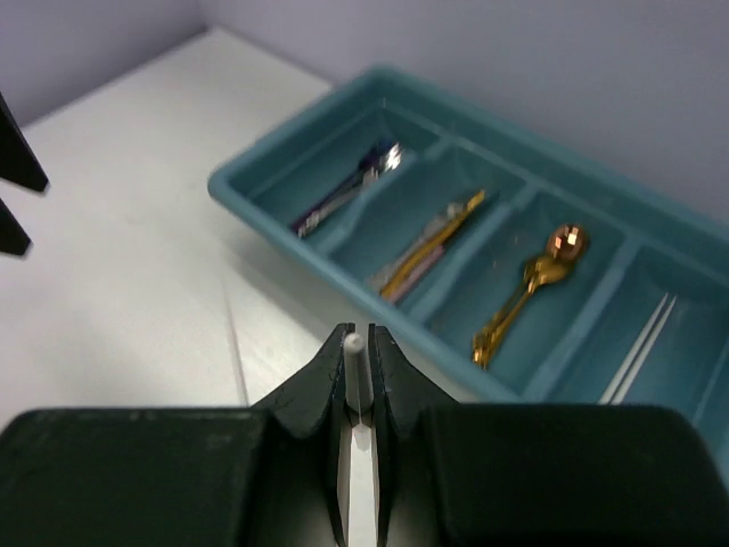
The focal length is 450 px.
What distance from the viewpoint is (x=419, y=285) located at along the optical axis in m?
0.480

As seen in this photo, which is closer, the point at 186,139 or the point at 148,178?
the point at 148,178

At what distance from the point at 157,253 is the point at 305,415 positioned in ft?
1.648

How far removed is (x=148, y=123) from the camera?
2.167 feet

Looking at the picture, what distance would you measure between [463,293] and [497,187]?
0.566ft

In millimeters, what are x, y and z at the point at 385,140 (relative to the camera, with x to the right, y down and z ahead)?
(34, -176, 605)

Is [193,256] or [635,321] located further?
[193,256]

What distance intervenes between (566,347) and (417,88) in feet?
1.164

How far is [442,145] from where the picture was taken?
1.804 feet

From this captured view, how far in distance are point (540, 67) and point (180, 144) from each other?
47.7 cm

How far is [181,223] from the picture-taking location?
1.793ft

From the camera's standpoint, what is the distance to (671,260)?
0.460 metres

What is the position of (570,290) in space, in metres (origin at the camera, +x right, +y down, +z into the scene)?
(0.224, 0.020, 0.477)

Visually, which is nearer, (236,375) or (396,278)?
(236,375)

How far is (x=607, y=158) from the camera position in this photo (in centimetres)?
50.6

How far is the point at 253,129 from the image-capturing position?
2.135 feet

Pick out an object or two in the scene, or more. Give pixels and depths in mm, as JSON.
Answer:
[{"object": "pale stick", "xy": [644, 350], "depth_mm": 444}, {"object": "gold spoon", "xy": [535, 279], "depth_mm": 475}]

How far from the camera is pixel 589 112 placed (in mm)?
486
